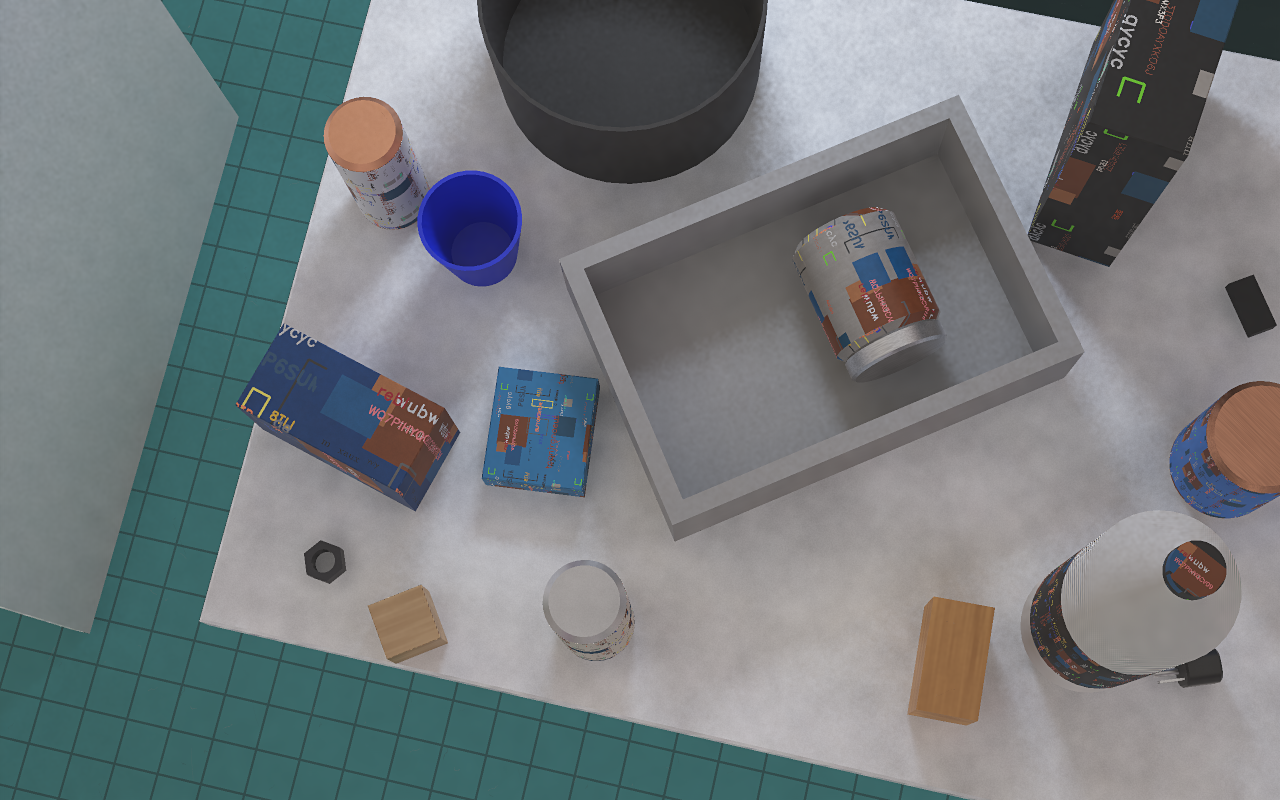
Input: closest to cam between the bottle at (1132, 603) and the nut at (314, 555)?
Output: The bottle
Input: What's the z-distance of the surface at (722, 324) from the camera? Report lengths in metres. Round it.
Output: 1.4 m
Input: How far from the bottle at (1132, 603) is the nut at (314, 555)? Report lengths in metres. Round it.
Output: 0.6 m
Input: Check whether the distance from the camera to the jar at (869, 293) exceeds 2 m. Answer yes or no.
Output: No
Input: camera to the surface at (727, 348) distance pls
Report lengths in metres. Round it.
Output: 1.4 m
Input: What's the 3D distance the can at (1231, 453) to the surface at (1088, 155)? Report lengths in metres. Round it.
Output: 0.2 m
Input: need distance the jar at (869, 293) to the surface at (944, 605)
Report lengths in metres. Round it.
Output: 0.2 m
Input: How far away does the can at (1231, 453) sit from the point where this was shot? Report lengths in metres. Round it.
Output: 1.2 m
